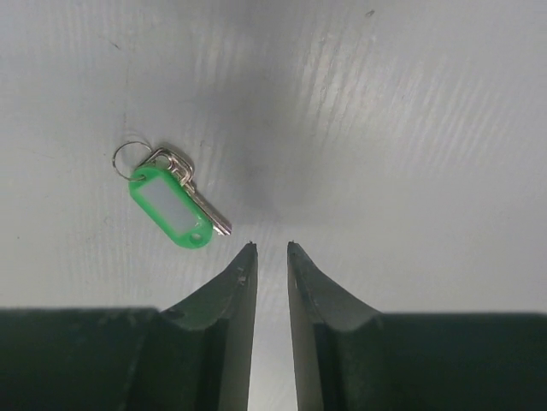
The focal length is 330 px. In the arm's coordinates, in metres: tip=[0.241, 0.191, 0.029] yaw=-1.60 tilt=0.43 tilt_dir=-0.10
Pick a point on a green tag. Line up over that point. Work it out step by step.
Green tag: pixel (158, 193)
Where the gripper would land: (270, 223)
Gap right in the image: about -0.053 m
Gap up in the image: about 0.019 m
Image right, in the arm's axes = (cos(yaw), sin(yaw)) = (cos(-1.60), sin(-1.60)) = (-0.029, -1.000)
Image up, in the arm's axes = (-sin(yaw), cos(yaw)) = (1.000, -0.029)
Move = gap right * image right + gap up * image up = -0.053 * (-0.029, -1.000) + 0.019 * (1.000, -0.029) = (0.021, 0.052) m
New position = tip + move = (0.241, 0.191) + (0.021, 0.052) = (0.262, 0.243) m
Distance to move = sqrt(0.021^2 + 0.052^2) = 0.056 m
Lined up before moving (within 0.02 m)? 0.056 >= 0.02, so no
